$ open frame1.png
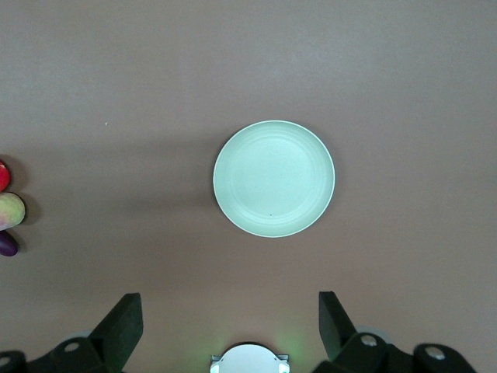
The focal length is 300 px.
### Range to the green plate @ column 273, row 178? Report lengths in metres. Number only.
0.575

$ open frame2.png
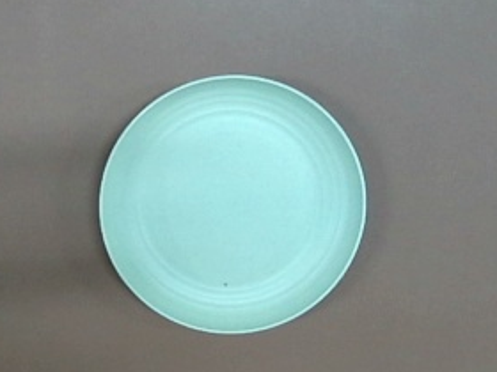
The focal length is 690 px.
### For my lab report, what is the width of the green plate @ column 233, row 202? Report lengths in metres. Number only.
0.227

